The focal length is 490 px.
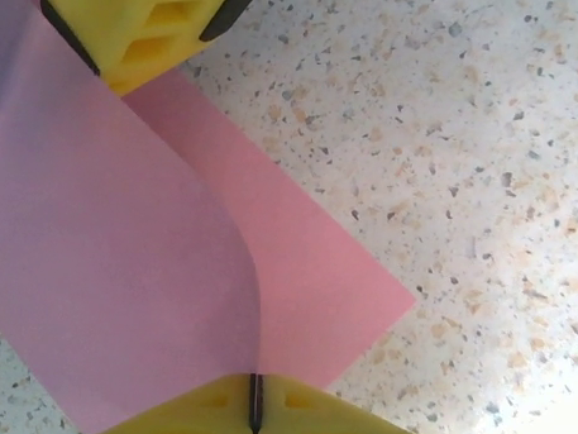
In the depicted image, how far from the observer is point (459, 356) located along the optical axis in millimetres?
125

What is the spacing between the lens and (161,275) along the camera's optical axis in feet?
0.435

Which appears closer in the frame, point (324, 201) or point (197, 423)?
point (197, 423)

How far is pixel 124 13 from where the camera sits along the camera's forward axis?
3.21 inches

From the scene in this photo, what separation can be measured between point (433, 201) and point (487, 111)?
0.026 meters

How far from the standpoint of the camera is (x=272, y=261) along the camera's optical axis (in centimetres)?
13.4

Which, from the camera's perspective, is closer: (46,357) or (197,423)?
(197,423)

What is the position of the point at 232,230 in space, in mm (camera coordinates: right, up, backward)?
(-16, -4, -135)

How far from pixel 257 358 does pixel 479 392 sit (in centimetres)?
5.6

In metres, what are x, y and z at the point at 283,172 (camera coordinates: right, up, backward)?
(-0.002, 0.012, -0.135)

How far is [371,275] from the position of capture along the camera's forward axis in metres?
0.130

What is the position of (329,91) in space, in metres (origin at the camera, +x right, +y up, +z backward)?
(0.011, 0.034, -0.134)

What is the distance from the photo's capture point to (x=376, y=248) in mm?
130

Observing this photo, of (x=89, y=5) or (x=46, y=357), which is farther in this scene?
(x=46, y=357)

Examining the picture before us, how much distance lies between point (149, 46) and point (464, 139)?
8.0cm

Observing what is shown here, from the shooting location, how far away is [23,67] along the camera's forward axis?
5.02 inches

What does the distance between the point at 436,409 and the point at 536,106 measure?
0.079m

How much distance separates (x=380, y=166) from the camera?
0.430 feet

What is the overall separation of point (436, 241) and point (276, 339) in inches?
1.94

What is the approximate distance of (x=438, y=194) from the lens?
0.128m

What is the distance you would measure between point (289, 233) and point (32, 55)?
8.3 centimetres
